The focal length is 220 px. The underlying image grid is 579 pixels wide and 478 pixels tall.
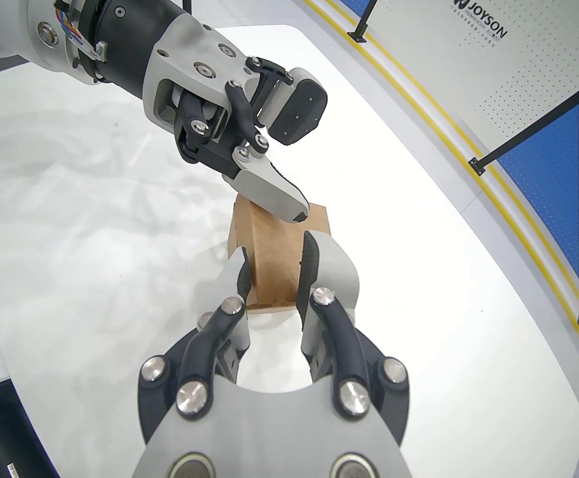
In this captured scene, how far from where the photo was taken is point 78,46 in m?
0.10

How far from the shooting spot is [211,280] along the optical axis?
0.23m

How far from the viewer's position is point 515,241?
4.776ft

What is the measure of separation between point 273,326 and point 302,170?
0.21 meters

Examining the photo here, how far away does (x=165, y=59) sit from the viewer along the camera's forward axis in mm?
103

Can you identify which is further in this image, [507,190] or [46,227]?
[507,190]

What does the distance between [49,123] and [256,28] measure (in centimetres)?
39.5

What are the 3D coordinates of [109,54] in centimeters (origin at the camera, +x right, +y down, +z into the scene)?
(-9.5, -10.1, 10.9)

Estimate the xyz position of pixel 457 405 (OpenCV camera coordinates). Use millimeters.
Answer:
(222, 211, 261)

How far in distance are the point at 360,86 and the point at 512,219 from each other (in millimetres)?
1486

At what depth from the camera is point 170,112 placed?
129 mm

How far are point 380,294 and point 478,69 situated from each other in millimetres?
2117

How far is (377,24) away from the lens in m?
1.76

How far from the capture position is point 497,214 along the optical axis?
149.9 cm

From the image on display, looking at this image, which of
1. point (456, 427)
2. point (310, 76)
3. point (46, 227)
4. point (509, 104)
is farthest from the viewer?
point (509, 104)

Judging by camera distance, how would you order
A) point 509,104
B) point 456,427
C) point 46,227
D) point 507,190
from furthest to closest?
point 507,190, point 509,104, point 456,427, point 46,227

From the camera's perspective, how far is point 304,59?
0.41 metres

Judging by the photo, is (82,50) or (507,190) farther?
(507,190)

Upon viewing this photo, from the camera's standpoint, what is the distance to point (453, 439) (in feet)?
0.80

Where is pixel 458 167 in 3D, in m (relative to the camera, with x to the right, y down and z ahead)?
(1.307, -0.534, 1.560)

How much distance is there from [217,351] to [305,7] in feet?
9.34

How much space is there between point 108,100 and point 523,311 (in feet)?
2.36

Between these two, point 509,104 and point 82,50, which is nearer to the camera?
point 82,50
